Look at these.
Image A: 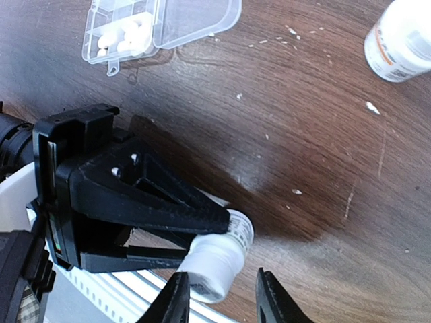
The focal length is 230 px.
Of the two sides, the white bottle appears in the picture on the right.
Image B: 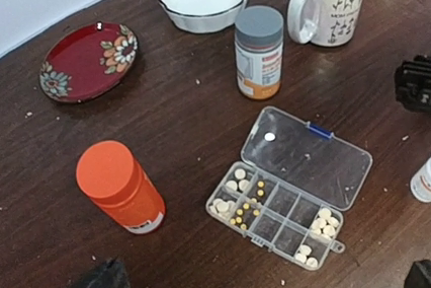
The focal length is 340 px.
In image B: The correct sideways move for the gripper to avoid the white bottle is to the left.
